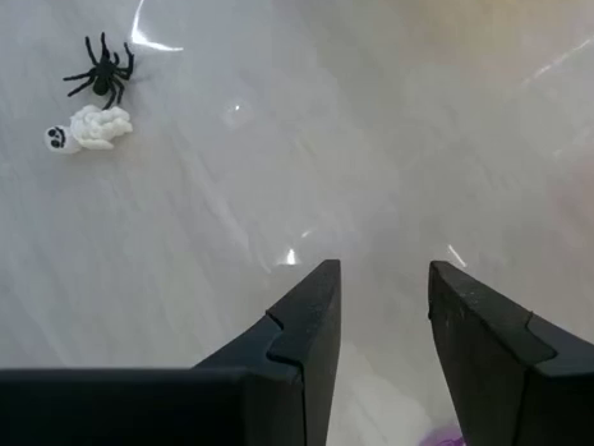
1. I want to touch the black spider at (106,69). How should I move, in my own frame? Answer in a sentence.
Your fingertips get to the black spider at (106,69) if you move the hand 0.123 m left, 0.052 m up and 0.102 m forward.
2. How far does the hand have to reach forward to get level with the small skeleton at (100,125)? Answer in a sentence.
Moving straight along its axis, the tool tip reaches the level of the small skeleton at (100,125) after 0.084 m.
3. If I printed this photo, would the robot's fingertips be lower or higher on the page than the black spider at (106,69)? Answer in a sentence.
The robot's fingertips are lower in the photo.
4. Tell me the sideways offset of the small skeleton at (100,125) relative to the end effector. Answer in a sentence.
Centering the tool tip on the small skeleton at (100,125) calls for a sideways translation of 0.121 m left.
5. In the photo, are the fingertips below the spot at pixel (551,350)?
No.
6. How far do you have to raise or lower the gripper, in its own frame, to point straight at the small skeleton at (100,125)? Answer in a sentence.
The up/down move of the end effector in its own frame that lines it up with the small skeleton at (100,125) is 0.029 m up.
